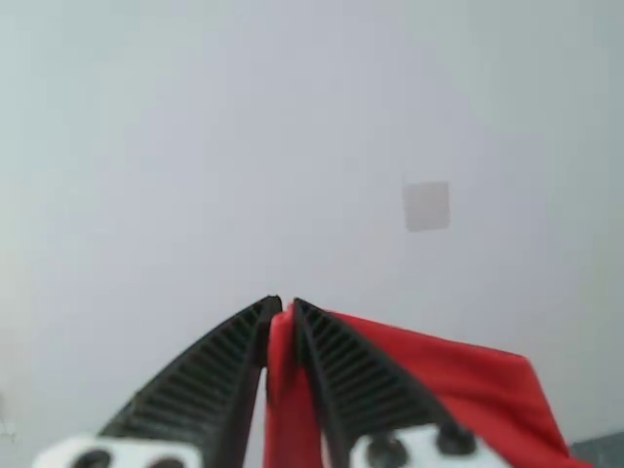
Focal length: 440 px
Any idea how far pixel 63,50 is from pixel 592,335?
A: 73.9cm B: 108.8cm
Answer: A
How far back from the lens is pixel 168,295?
A: 52.5cm B: 90.9cm
Answer: A
How much farther than pixel 180,370 is pixel 533,15 from the camera?
A: 42.4cm B: 80.6cm
Answer: A
how far away is pixel 449,227 from the camera in this shot
A: 55.4cm B: 102.8cm
Answer: A
Pixel 63,50 is how far from the camera?
A: 4.4cm B: 47.2cm C: 21.5cm D: 9.8cm
Answer: B
What's the camera's distance to pixel 38,31?
A: 73.8cm B: 46.6cm
Answer: B
I want to know how far pixel 592,335 is from the camera.
A: 59.9cm B: 40.8cm C: 88.0cm D: 129.3cm
Answer: A
Distance, pixel 449,227 to pixel 180,370?
A: 50.2cm B: 110.3cm
Answer: A
